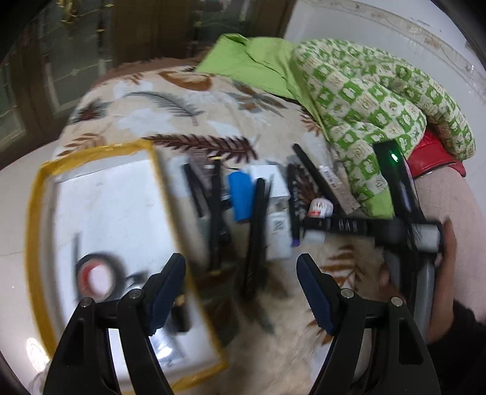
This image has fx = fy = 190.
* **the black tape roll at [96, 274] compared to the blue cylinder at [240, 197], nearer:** black tape roll
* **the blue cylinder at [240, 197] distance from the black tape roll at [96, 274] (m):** 0.198
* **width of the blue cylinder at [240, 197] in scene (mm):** 31
